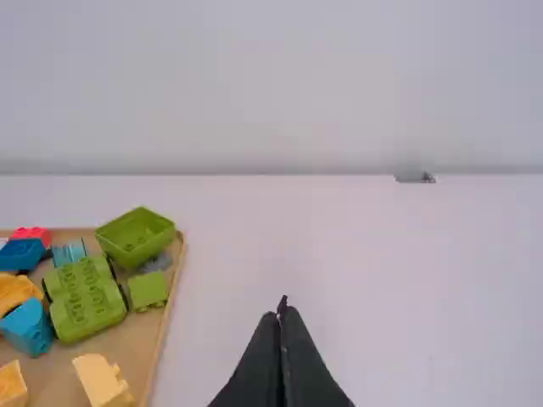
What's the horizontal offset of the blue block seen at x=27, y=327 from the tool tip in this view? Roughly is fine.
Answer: Left: 8 in.
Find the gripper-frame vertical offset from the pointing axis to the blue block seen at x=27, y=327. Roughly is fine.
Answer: Down: 5 in.
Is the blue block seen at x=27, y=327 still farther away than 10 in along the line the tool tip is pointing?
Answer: No.
